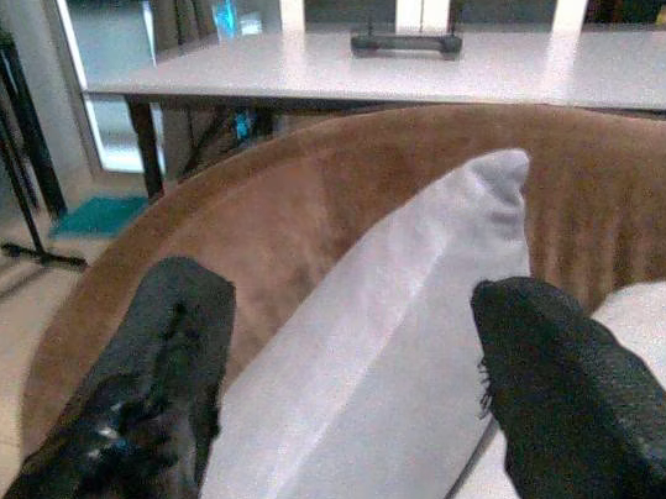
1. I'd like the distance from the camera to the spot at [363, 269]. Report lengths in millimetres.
329 millimetres from the camera.
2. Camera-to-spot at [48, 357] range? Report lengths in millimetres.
414 millimetres from the camera.
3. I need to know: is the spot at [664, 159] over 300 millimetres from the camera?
yes
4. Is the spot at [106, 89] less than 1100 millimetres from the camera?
yes
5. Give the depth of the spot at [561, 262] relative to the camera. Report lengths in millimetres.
It's roughly 486 millimetres from the lens.
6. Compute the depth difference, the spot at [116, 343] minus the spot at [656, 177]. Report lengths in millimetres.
-401 millimetres, approximately.
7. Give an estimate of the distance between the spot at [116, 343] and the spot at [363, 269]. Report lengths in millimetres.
Close to 265 millimetres.
